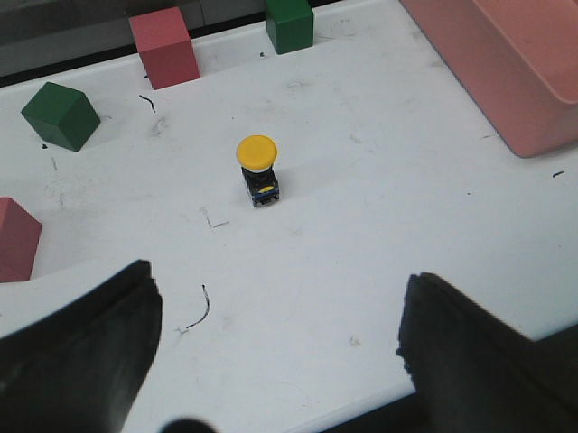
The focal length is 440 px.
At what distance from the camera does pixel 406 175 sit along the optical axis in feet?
1.558

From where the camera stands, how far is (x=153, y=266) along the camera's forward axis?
0.426m

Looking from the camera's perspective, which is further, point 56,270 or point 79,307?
point 56,270

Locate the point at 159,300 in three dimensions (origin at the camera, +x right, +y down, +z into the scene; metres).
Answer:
(-0.032, 0.025, 0.108)

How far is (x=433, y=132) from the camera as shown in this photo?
1.651ft

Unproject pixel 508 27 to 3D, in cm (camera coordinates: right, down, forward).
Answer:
(28.5, -21.9, 58.0)

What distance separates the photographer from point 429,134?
501 millimetres

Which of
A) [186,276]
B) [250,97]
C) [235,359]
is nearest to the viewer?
[235,359]

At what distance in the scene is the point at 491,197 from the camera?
1.509 ft

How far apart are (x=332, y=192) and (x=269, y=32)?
245 mm

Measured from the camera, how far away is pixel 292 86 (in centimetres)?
54.2

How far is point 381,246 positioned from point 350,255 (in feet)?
0.105

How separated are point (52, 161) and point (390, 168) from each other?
14.55 inches

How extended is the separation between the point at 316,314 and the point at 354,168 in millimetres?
166

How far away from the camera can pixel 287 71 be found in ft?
1.817

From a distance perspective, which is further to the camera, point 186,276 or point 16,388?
point 186,276

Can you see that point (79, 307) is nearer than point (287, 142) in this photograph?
Yes

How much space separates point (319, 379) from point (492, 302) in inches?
6.78

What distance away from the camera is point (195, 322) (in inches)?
15.67

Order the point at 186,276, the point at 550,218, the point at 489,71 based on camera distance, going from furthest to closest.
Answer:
the point at 489,71 > the point at 550,218 > the point at 186,276

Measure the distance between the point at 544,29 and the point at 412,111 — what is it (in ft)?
0.747

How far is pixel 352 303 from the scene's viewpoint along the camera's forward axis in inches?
15.95

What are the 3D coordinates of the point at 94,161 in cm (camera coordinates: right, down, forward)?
(-21.4, -3.8, 49.0)
